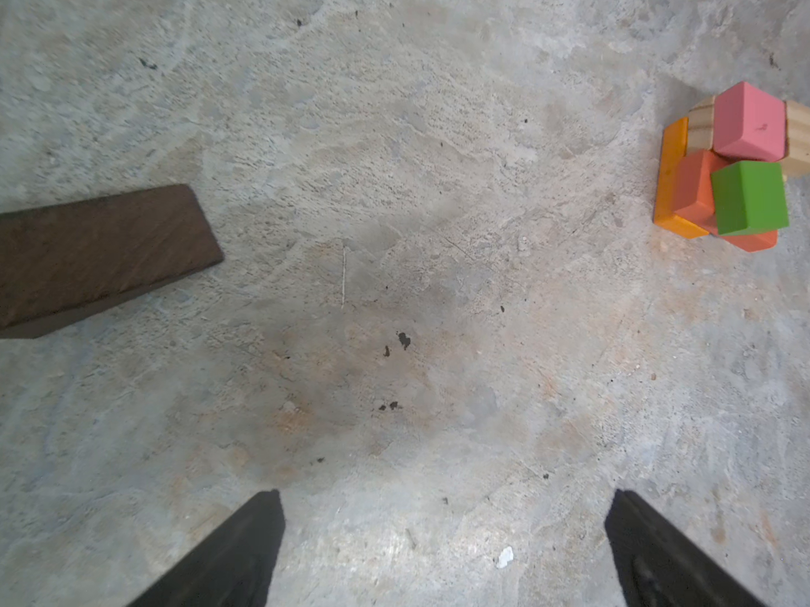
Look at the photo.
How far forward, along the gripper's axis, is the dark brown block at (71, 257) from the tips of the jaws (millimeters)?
~46 millimeters
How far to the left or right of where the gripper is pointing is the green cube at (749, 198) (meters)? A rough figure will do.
0.15 meters to the right
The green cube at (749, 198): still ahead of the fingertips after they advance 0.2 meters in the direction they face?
no
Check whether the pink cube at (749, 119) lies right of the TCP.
yes
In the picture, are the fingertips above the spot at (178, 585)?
yes
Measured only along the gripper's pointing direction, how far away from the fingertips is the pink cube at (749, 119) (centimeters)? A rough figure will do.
~14 centimeters
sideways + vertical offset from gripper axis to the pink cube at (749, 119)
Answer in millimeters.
151 millimeters to the right, then 79 millimeters up
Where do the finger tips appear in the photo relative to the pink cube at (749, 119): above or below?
below
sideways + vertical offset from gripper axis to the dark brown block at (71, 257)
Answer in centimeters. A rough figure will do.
11 centimeters to the left, then 5 centimeters up
